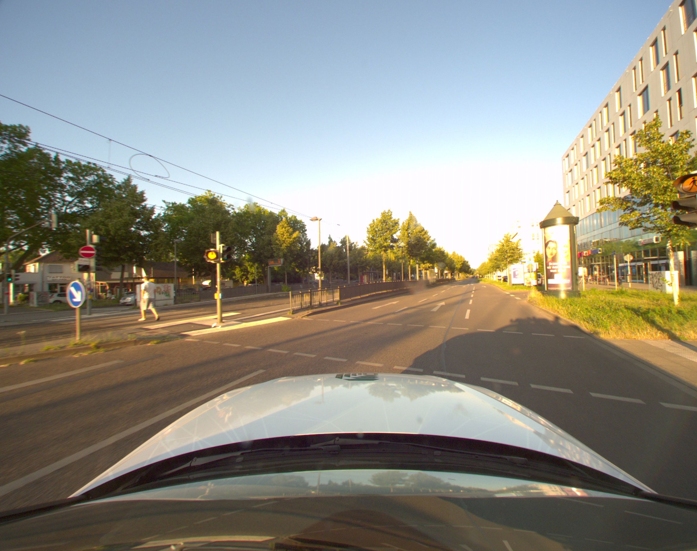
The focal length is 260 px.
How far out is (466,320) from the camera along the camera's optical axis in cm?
932

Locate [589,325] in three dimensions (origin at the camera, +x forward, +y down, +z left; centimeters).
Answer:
(748, 145, -676)

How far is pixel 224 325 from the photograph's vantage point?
29.8 ft

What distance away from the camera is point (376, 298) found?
18.3 metres

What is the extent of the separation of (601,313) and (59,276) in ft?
230

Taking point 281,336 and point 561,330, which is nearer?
point 281,336

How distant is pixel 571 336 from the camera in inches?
269

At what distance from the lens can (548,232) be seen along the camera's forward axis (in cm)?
1419

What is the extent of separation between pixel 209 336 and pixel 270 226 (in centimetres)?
3888

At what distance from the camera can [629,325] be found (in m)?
6.96

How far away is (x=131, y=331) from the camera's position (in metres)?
7.95

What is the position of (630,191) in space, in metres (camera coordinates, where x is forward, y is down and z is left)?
(9.67, -3.01, -10.28)

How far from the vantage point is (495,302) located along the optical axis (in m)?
16.1

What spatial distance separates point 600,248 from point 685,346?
45.7 m

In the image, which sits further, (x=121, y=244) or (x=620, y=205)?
(x=121, y=244)

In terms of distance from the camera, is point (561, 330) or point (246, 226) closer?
point (561, 330)

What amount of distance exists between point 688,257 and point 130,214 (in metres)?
51.4

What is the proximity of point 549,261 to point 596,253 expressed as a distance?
37109 millimetres

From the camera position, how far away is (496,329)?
7743 mm

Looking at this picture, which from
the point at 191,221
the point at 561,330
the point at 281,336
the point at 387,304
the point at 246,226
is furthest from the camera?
the point at 246,226

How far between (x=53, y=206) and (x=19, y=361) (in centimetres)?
3454

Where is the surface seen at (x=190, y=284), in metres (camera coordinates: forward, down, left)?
(55.12, 2.27, 34.43)

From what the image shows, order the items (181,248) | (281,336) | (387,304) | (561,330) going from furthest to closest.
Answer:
1. (181,248)
2. (387,304)
3. (561,330)
4. (281,336)
